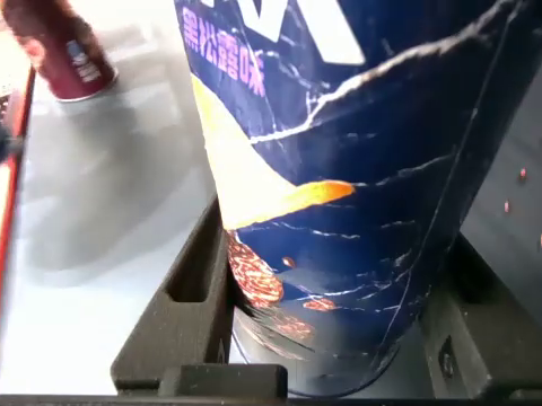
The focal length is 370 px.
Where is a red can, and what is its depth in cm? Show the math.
Pixel: (67, 58)
Endpoints: (30, 58), (85, 22)
Size in the image = sqrt((85 - 30)**2 + (58 - 22)**2) = 66 px
Real size ~ 5.7 cm
Depth = focal length * real size / size in the image = 370 * 5.7 / 66 = 32.0 cm
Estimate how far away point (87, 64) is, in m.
0.341
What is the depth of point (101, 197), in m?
0.272
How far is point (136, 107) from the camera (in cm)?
34.3
